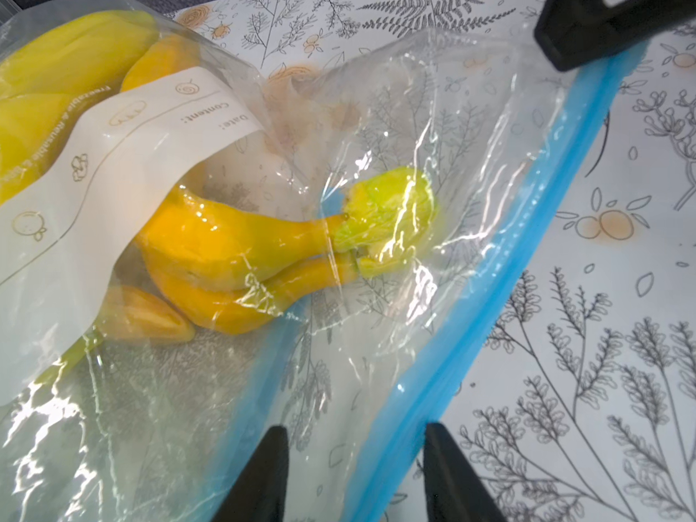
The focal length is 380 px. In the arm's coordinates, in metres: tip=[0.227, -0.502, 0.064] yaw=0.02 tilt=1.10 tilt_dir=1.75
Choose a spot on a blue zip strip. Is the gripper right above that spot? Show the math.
Blue zip strip: pixel (420, 397)
Going straight down, the gripper lands at: (388, 458)
Error right in the image ≈ 0.013 m
Error up in the image ≈ 0.018 m
Image right, in the arm's axes = (cos(yaw), sin(yaw)) = (cos(0.02), sin(0.02)) = (1.000, 0.020)
Image up, in the arm's axes = (-sin(yaw), cos(yaw)) = (-0.020, 1.000)
Move = error right × image right + error up × image up = 0.013 × (1.000, 0.020) + 0.018 × (-0.020, 1.000) = (0.013, 0.018) m
New position = tip + move = (0.227, -0.502) + (0.013, 0.018) = (0.240, -0.484) m
Distance to move = √(0.013² + 0.018²) = 0.022 m
Lined up (within 0.02 m)? 0.022 ≥ 0.02, so no
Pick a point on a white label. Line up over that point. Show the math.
White label: pixel (6, 305)
Going straight down, the gripper lands at: (388, 458)
Error right in the image ≈ -0.107 m
Error up in the image ≈ 0.037 m
Image right, in the arm's axes = (cos(yaw), sin(yaw)) = (cos(0.02), sin(0.02)) = (1.000, 0.020)
Image up, in the arm's axes = (-sin(yaw), cos(yaw)) = (-0.020, 1.000)
Move = error right × image right + error up × image up = -0.107 × (1.000, 0.020) + 0.037 × (-0.020, 1.000) = (-0.108, 0.035) m
New position = tip + move = (0.227, -0.502) + (-0.108, 0.035) = (0.119, -0.467) m
Distance to move = √((-0.108)² + 0.035²) = 0.114 m
Lined up already (within 0.02 m)? 0.114 ≥ 0.02, so no
